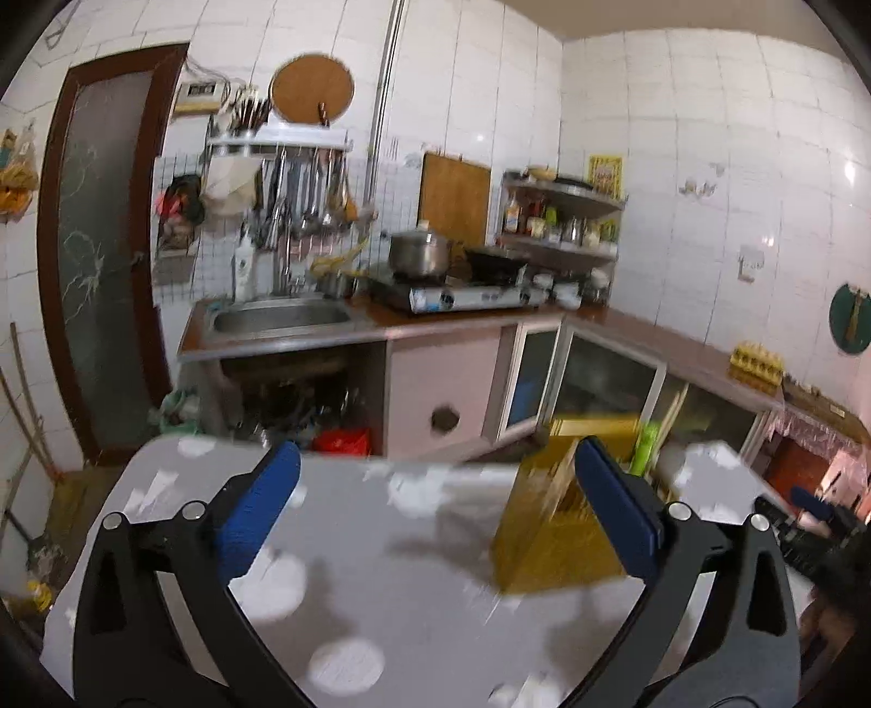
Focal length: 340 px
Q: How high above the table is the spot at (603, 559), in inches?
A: 2.1
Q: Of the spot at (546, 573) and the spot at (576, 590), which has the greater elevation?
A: spot at (546, 573)
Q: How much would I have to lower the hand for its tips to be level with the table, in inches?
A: 9.2
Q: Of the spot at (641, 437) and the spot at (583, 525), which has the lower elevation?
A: spot at (583, 525)
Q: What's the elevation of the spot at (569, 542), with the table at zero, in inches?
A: 3.7
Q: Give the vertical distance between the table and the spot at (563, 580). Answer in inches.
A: 1.0
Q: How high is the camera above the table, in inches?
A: 12.3
